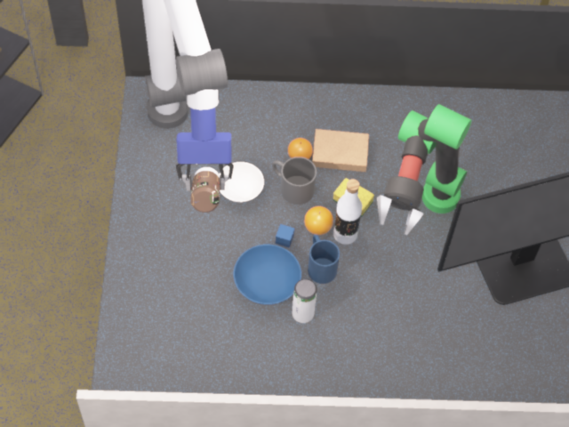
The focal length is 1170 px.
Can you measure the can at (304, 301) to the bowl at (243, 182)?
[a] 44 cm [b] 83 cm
a

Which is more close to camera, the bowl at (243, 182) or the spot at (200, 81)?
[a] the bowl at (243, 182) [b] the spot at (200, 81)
b

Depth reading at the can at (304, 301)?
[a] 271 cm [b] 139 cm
a

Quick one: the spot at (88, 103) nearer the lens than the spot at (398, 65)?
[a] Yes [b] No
b

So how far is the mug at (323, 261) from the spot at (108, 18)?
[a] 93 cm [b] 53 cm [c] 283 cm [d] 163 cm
d

